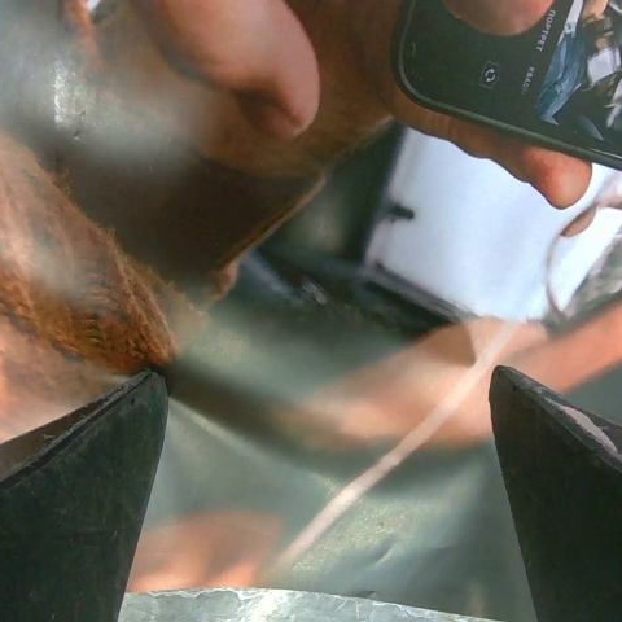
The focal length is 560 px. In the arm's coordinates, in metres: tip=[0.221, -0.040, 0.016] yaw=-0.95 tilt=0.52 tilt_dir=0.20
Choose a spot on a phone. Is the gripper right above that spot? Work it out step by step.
Phone: pixel (604, 97)
Spot straight below the gripper: (321, 374)
Gap right in the picture ≈ 0.072 m
Gap up in the picture ≈ 0.070 m
Picture right, in the arm's axes = (cos(yaw), sin(yaw)) = (cos(-0.95), sin(-0.95)) = (0.582, -0.813)
Picture up, in the arm's axes = (-sin(yaw), cos(yaw)) = (0.813, 0.582)
Move = gap right × picture right + gap up × picture up = 0.072 × (0.582, -0.813) + 0.070 × (0.813, 0.582) = (0.099, -0.018) m
New position = tip + move = (0.221, -0.040) + (0.099, -0.018) = (0.320, -0.058) m
Distance to move = √(0.099² + (-0.018)²) = 0.101 m
Lined up (within 0.02 m)? 0.101 ≥ 0.02, so no
